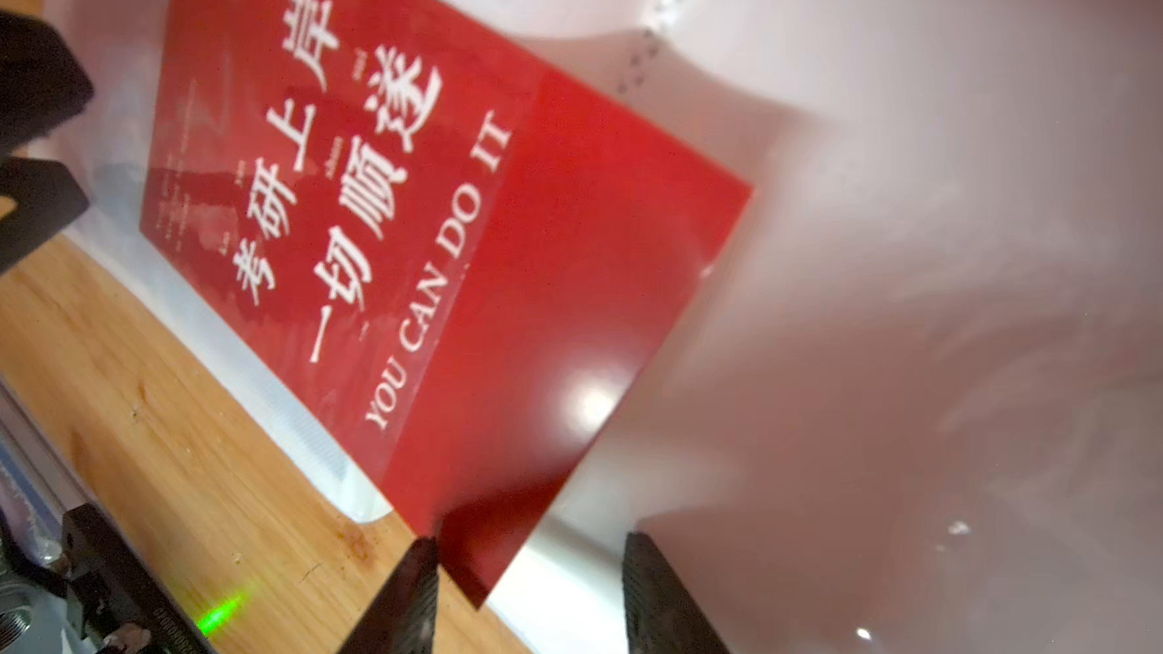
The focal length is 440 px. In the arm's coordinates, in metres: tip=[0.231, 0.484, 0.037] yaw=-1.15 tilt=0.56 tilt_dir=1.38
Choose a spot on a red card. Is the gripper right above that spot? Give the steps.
Red card: pixel (448, 236)
Spot straight below the gripper: (561, 526)
Error right in the image ~ -0.019 m
Error up in the image ~ 0.065 m
Image right, in the arm's axes = (cos(yaw), sin(yaw)) = (cos(-1.15), sin(-1.15)) = (0.408, -0.913)
Image up, in the arm's axes = (-sin(yaw), cos(yaw)) = (0.913, 0.408)
Move = error right * image right + error up * image up = -0.019 * (0.408, -0.913) + 0.065 * (0.913, 0.408) = (0.052, 0.044) m
New position = tip + move = (0.231, 0.484) + (0.052, 0.044) = (0.283, 0.528) m
Distance to move = sqrt(0.052**2 + 0.044**2) = 0.068 m
Lined up (within 0.02 m)? 0.068 >= 0.02, so no
